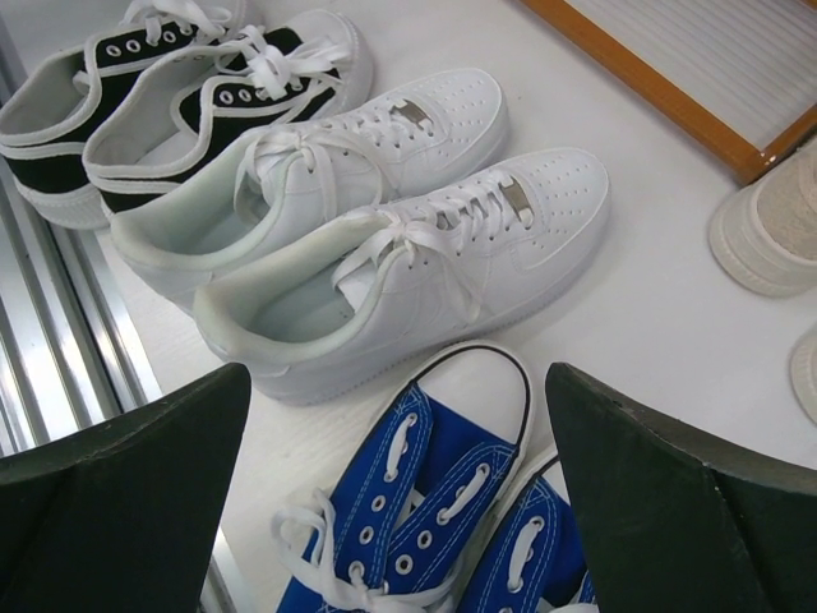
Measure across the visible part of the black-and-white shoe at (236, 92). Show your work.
Real size: about 22.0 cm
Edges: (84, 163), (359, 37)
Apparent size = sqrt((359 - 84)^2 + (163 - 37)^2) = 302 px
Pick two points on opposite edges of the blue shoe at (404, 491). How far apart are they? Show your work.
Real size: about 8.2 cm
Edges: (360, 448), (462, 549)
Apparent size = sqrt((462 - 360)^2 + (549 - 448)^2) = 144 px
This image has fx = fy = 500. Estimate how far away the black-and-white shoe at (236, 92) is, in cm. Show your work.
Depth = focal length * real size / apparent size = 500 * 22.0 / 302 = 36.4 cm
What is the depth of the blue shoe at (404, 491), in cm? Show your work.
Depth = focal length * real size / apparent size = 500 * 8.2 / 144 = 28.5 cm
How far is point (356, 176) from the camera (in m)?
0.297
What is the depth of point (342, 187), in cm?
29.4
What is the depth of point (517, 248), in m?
0.307
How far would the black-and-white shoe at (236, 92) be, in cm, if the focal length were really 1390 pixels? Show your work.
Depth = focal length * real size / apparent size = 1390 * 22.0 / 302 = 101.3 cm
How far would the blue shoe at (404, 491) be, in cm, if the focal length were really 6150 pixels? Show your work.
Depth = focal length * real size / apparent size = 6150 * 8.2 / 144 = 350.2 cm
